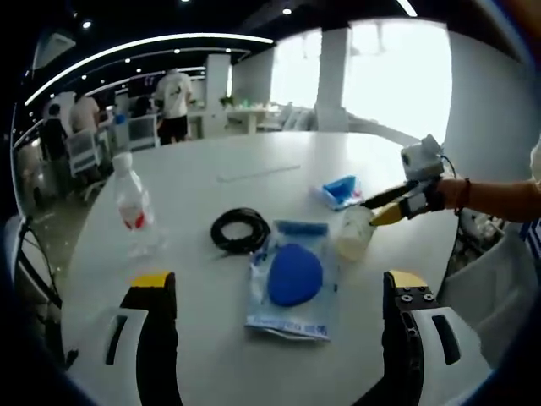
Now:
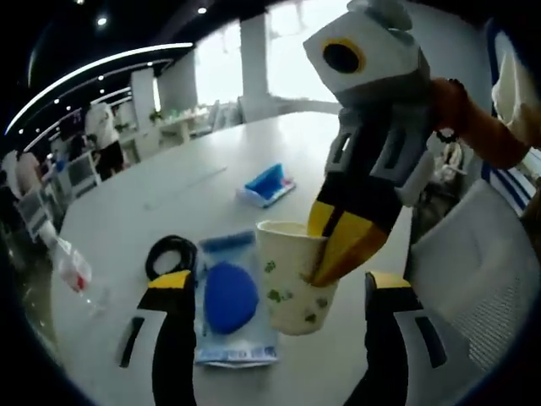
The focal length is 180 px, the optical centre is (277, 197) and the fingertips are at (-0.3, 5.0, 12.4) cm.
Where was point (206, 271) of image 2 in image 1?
[277, 248]
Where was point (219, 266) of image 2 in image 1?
[290, 247]
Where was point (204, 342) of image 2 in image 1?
[259, 310]
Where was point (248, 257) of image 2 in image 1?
[318, 246]
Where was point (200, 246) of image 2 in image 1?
[275, 225]
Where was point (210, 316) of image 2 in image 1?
[271, 288]
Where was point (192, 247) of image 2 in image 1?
[265, 224]
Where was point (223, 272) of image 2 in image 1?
[293, 253]
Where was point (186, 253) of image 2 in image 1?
[259, 228]
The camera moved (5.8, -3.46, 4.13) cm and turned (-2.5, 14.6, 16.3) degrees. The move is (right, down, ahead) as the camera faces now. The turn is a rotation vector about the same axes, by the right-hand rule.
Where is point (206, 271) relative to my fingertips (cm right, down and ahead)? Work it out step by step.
Match in image 1: (277, 248)
Lens distortion: too large to triangulate
Depth ≈ 24.3 cm
Right of the camera ≈ -10.9 cm
Down from the camera ≈ 11.3 cm
Offset = (right, down, depth) - fingertips = (-10.9, 11.3, 24.3) - (-0.3, 5.0, 12.4) = (-10.6, 6.3, 11.9) cm
Would the fingertips close on that exact spot? no
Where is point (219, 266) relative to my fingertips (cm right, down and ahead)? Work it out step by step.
Match in image 1: (290, 247)
Lens distortion: too large to triangulate
Depth ≈ 25.1 cm
Right of the camera ≈ -8.9 cm
Down from the camera ≈ 10.6 cm
Offset = (right, down, depth) - fingertips = (-8.9, 10.6, 25.1) - (-0.3, 5.0, 12.4) = (-8.6, 5.6, 12.7) cm
Would the fingertips close on that exact spot? no
